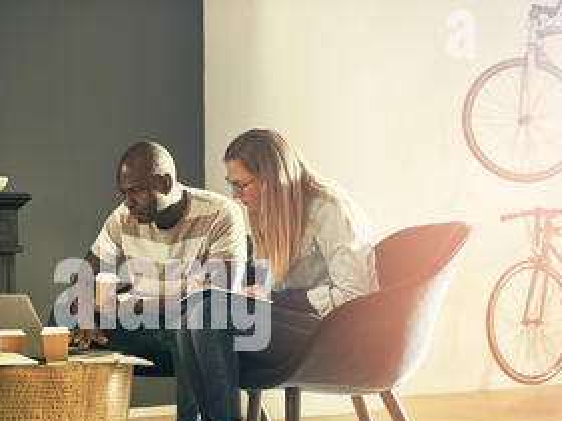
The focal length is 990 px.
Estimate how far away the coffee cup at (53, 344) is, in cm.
259.6
